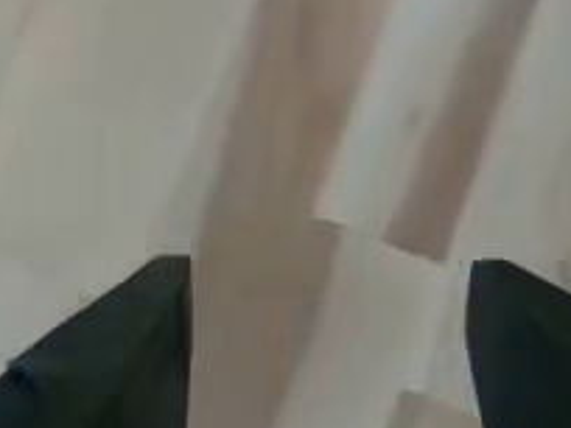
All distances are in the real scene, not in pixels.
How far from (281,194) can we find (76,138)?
6.8 cm

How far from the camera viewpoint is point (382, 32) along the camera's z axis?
0.967ft

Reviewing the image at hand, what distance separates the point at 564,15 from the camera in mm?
296

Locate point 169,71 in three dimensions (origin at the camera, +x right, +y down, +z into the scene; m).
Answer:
(-0.038, -0.047, 0.293)

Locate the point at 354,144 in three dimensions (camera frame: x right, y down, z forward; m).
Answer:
(0.022, -0.023, 0.293)

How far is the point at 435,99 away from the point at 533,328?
0.213 m

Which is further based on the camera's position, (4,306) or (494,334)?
(4,306)

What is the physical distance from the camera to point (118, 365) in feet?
0.250

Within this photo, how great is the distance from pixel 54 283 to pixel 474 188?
0.137m

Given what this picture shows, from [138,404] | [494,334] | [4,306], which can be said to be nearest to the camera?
[138,404]

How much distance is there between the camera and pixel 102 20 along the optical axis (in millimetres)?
293

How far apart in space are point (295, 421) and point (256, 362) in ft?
0.071

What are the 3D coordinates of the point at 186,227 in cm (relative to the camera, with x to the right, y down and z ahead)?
(-3.2, 0.4, 29.0)

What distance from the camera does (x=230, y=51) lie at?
29.3 centimetres

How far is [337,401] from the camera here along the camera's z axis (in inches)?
11.35

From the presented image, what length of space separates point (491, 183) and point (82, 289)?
0.441ft

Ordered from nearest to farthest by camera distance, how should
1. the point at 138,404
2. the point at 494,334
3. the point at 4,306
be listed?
the point at 138,404, the point at 494,334, the point at 4,306

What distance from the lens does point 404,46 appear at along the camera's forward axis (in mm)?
295

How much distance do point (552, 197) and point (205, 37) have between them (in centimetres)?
12.3

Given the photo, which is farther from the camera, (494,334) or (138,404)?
(494,334)

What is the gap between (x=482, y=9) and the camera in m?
0.296

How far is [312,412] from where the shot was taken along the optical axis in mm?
288

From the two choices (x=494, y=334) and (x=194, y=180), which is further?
(x=194, y=180)
